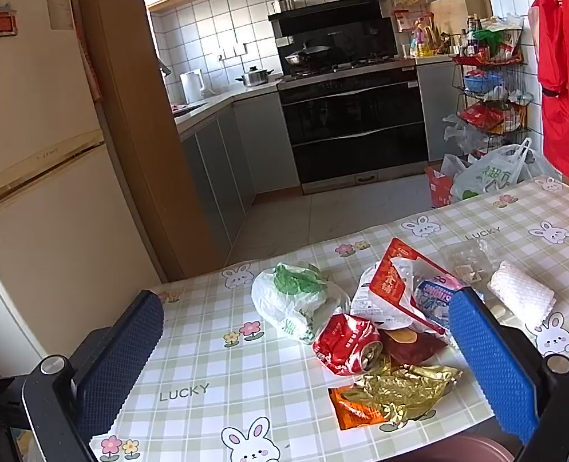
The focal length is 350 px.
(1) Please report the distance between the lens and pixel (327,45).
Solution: 231.8 centimetres
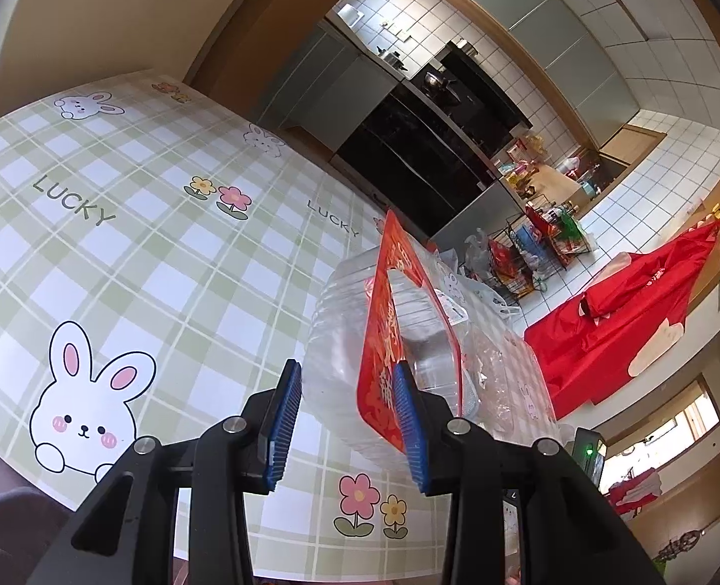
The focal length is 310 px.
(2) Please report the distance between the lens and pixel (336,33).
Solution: 101.4 centimetres
